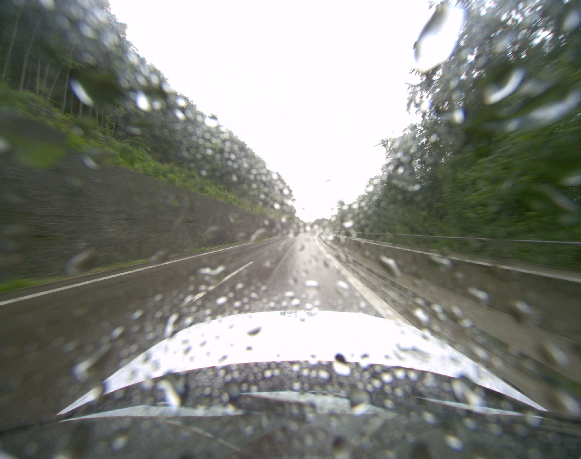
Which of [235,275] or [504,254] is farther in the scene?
[235,275]

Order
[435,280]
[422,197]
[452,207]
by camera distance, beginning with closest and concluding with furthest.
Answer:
[435,280] < [452,207] < [422,197]

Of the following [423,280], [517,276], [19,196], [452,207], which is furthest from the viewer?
[452,207]

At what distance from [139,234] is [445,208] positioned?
1706 cm

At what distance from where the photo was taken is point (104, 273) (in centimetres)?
787

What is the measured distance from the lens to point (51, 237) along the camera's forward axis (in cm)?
726

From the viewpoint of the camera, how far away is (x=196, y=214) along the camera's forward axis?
18.3 m

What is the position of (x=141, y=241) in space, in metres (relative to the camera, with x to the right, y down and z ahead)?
(-7.84, 0.68, 11.16)

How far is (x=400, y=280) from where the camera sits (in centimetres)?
572

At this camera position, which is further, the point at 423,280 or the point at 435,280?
the point at 423,280

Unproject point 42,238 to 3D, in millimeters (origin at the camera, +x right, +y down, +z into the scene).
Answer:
(-8103, 332, 6995)

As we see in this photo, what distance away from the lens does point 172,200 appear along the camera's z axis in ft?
51.0

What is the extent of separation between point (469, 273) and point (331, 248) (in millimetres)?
13356

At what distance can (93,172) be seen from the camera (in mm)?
9909

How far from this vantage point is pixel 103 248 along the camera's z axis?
29.5ft

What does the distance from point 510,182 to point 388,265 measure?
489cm

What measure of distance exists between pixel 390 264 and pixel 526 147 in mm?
4757

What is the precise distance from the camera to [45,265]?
22.0ft

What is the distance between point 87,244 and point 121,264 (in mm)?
1343

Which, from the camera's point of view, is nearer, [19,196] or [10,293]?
[10,293]

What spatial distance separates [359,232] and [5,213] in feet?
93.5

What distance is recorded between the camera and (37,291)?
5578 millimetres

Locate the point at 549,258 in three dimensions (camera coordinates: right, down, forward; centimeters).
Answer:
(679, 79, 579)
